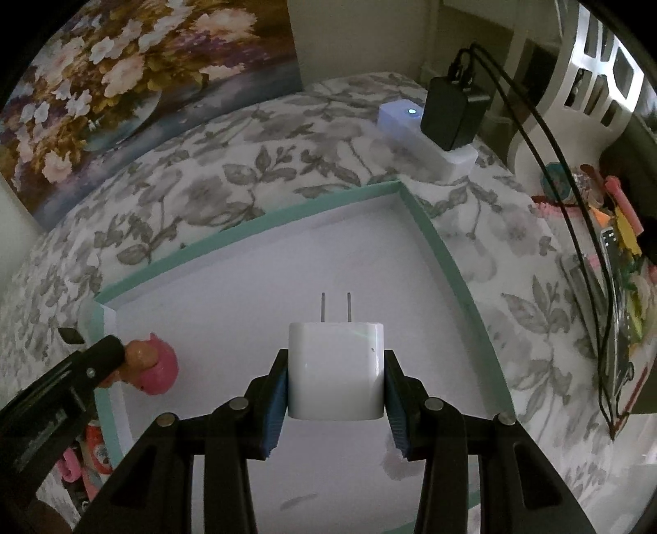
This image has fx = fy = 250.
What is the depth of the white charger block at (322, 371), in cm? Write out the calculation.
Physical size ≈ 3.9 cm
Opposite edges: (288, 371), (383, 371)
Size in pixels = 383 - 288 = 95 px
Depth = focal length * physical size / size in pixels = 250 * 3.9 / 95 = 10.3 cm
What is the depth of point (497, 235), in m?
0.189
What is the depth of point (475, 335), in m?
0.146
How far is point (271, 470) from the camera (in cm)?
13.2
